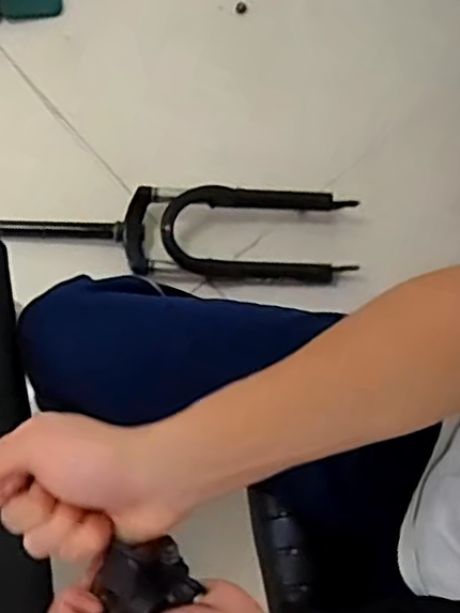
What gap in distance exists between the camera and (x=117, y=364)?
602 millimetres

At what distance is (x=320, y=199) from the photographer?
1173 mm

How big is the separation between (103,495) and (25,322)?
0.888 feet

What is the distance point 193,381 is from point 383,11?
1.10 meters

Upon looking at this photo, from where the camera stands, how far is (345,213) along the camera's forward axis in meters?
1.19

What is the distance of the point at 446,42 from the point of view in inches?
53.47

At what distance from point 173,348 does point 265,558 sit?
0.22 metres

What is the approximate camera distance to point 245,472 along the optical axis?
0.39 metres

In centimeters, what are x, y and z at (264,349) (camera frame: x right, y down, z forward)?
(2.8, 3.6, 61.7)

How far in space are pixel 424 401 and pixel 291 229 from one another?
31.26 inches

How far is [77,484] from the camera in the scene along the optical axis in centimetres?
36.8

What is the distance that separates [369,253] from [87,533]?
873 millimetres

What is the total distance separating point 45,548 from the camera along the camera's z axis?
1.250 feet

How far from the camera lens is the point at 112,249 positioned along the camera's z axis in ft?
3.74

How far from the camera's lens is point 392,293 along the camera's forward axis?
1.399 ft

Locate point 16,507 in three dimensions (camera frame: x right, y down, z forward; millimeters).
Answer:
(-119, 111, 386)

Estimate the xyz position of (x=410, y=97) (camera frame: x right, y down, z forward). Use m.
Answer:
(0.335, -0.397, 1.366)
